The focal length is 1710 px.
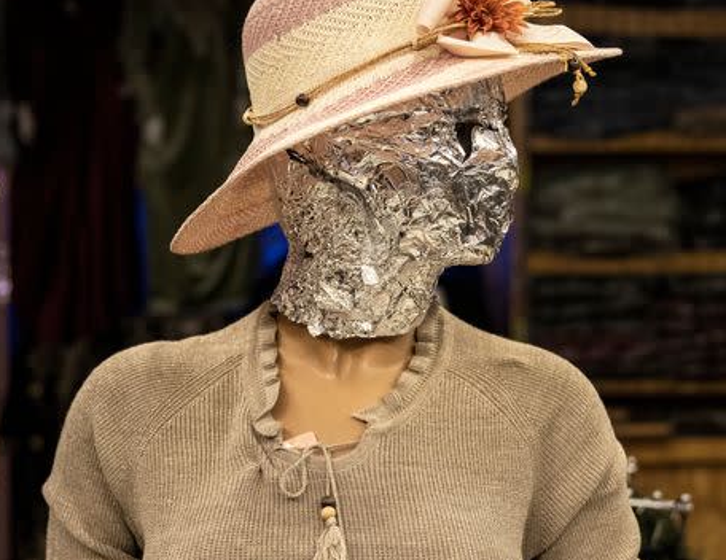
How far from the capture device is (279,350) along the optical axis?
1.87m

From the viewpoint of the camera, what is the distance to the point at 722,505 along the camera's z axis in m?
4.75

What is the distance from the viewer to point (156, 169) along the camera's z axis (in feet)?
16.7

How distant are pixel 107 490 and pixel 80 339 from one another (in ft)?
10.7

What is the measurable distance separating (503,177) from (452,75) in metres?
0.13

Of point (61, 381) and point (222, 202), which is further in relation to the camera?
point (61, 381)

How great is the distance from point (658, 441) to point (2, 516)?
2.04m

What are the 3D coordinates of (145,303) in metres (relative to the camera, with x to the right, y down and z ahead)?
(-0.66, 0.07, 5.19)

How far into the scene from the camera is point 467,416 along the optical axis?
1778 mm

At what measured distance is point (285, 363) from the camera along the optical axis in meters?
1.85

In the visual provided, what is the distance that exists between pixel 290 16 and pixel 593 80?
2897 mm

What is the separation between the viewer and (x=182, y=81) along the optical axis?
16.8ft

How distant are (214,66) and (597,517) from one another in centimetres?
350

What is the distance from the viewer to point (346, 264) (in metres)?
1.78

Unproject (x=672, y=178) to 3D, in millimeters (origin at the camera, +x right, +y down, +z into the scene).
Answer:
(883, -288, 4887)

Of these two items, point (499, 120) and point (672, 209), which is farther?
point (672, 209)

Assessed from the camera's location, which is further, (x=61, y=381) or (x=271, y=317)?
(x=61, y=381)

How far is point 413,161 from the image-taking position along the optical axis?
68.7 inches

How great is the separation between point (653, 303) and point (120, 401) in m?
3.18

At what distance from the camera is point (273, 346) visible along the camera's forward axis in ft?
6.12

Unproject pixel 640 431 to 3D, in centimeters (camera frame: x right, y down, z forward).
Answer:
(76, 42, 471)
